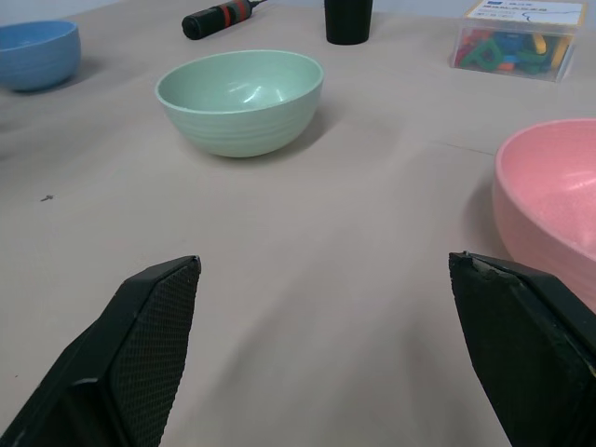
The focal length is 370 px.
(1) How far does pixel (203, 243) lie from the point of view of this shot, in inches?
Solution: 9.0in
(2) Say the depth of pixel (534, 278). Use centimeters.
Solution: 7.2cm
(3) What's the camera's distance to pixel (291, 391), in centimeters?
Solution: 15.9cm
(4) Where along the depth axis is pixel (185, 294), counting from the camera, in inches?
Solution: 3.6in
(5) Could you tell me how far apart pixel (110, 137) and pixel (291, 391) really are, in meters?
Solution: 0.291m
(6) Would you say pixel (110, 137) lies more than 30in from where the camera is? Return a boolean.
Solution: false
